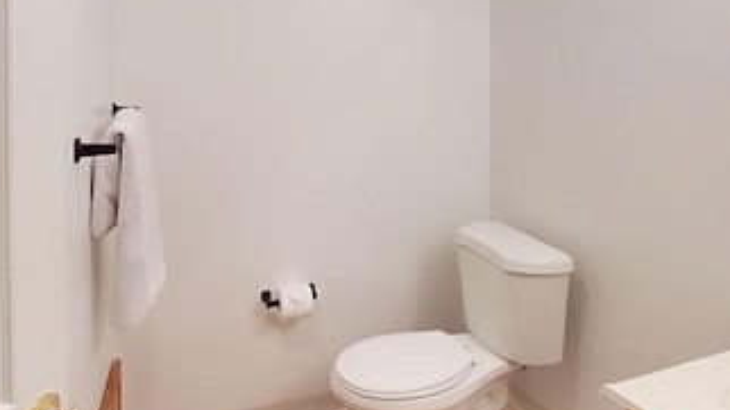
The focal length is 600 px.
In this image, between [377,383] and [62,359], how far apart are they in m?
1.13

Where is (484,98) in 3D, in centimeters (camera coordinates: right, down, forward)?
(49, -44, 248)

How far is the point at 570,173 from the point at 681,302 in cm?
56

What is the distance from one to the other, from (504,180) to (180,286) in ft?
4.27

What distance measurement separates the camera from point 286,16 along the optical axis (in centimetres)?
219

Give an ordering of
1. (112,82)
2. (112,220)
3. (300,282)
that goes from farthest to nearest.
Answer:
(300,282) > (112,82) > (112,220)

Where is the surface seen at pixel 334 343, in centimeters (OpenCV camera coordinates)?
(-12, 54, 236)

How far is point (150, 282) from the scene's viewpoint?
147 cm

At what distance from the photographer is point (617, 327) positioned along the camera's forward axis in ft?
6.18

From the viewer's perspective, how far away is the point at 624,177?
183 centimetres

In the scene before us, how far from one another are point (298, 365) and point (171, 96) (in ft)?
3.62

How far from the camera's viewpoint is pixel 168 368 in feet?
7.06

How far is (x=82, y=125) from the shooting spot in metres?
1.25

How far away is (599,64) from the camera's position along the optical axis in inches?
75.1

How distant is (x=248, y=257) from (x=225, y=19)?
0.85m

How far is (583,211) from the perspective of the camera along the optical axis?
1998mm

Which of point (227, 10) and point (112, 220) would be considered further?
point (227, 10)

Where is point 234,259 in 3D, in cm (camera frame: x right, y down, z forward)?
(-48, 20, 220)

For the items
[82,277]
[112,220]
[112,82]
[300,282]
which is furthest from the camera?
[300,282]

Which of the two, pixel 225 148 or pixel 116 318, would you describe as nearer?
pixel 116 318

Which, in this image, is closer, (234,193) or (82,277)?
(82,277)

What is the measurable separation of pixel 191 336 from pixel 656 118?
1.68m

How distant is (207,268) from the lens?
2170mm
